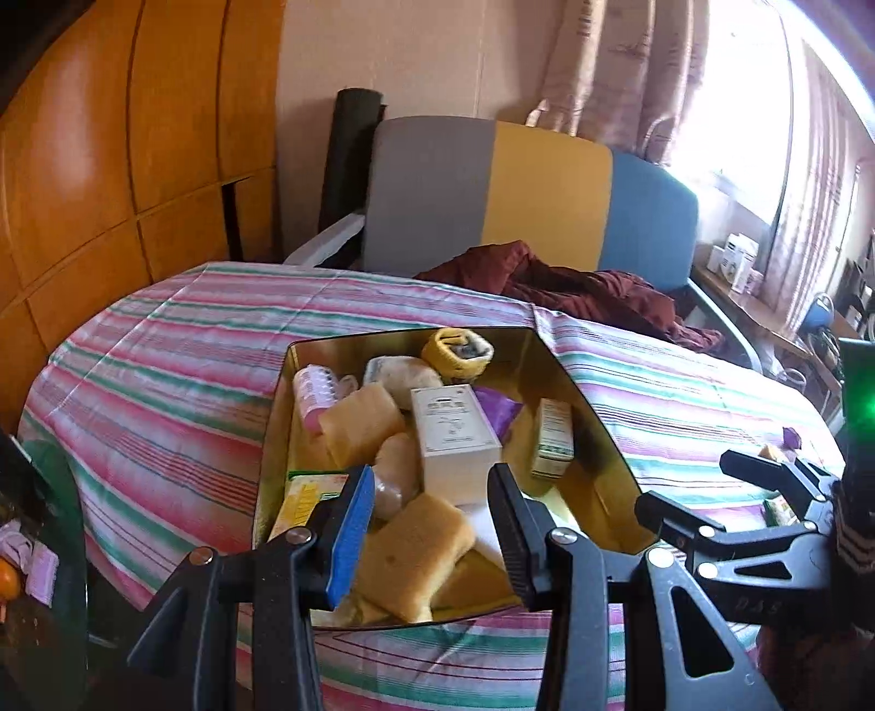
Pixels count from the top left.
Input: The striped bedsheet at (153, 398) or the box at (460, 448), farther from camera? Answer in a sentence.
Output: Between the striped bedsheet at (153, 398) and the box at (460, 448), the greater distance from the camera belongs to the striped bedsheet.
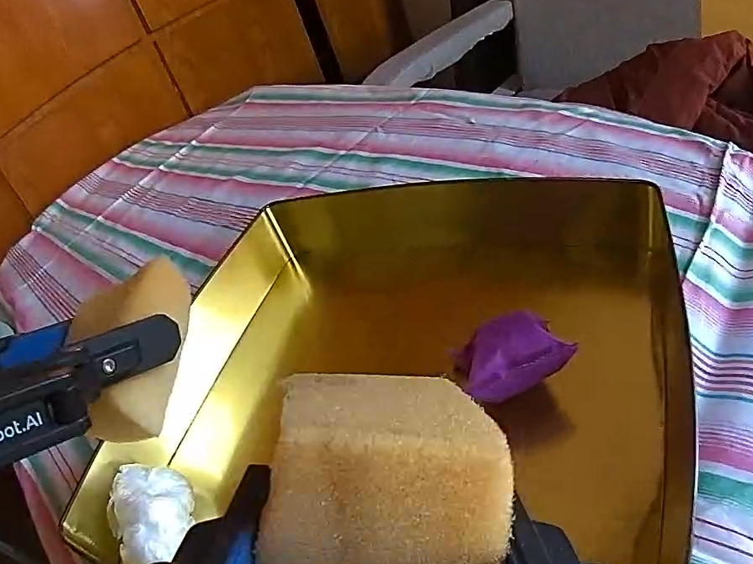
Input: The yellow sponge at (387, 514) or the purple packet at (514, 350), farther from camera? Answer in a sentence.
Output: Between the yellow sponge at (387, 514) and the purple packet at (514, 350), the greater distance from the camera belongs to the purple packet.
